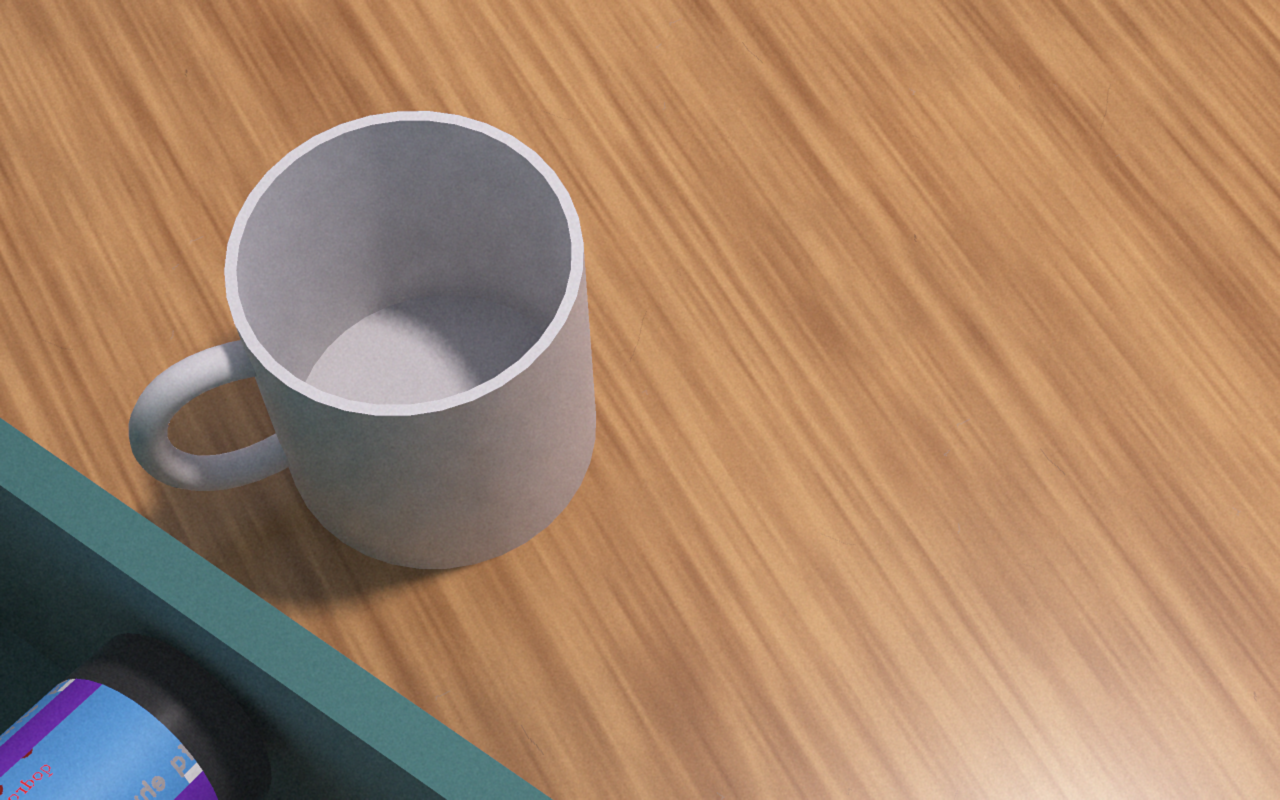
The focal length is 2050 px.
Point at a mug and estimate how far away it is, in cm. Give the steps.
Pixel: (402, 316)
Opposite edges: (328, 530), (473, 120)
Apparent size = √((473 − 328)² + (530 − 120)²) = 435 px
True size ≈ 12.5 cm
Distance = focal length × true size ÷ apparent size = 2050 × 12.5 ÷ 435 = 58.9 cm
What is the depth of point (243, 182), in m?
0.642
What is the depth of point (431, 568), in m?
0.579
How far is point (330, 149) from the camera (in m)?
0.539
